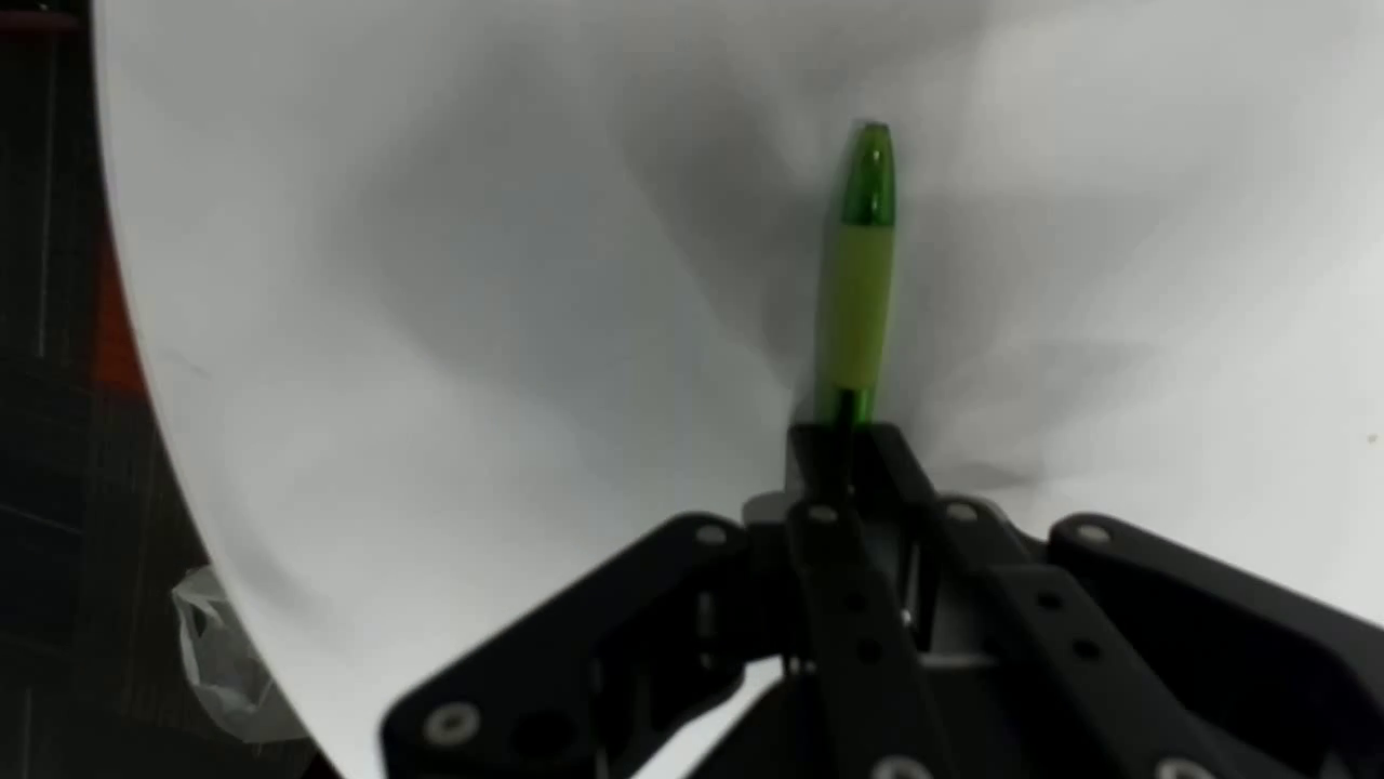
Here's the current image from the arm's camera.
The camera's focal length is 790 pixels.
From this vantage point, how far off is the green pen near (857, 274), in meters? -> It's 0.146 m away.
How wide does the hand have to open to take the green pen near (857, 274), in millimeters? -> Roughly 12 mm.
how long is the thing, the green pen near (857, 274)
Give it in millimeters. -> It's 57 mm long.
